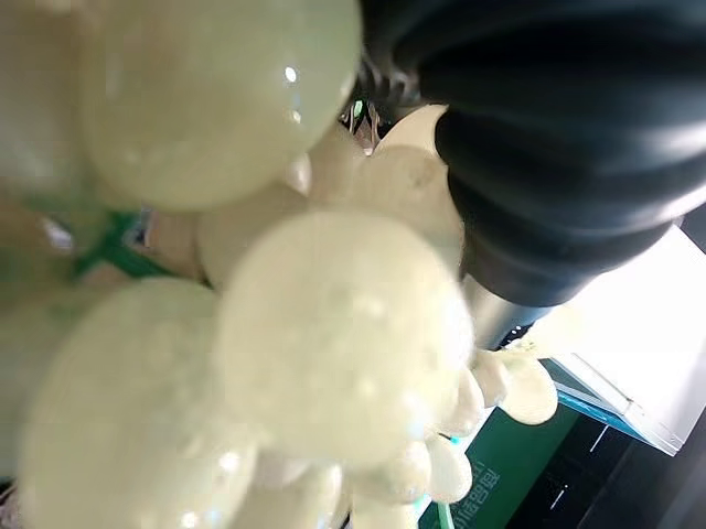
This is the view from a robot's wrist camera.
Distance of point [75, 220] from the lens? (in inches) 2.5 inches
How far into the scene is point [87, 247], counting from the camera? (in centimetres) 6.7 centimetres
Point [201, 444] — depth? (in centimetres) 5.3 centimetres
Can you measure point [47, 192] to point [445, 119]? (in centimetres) 7.5 centimetres
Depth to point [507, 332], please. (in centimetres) 8.8 centimetres
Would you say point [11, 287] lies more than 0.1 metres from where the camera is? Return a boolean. False
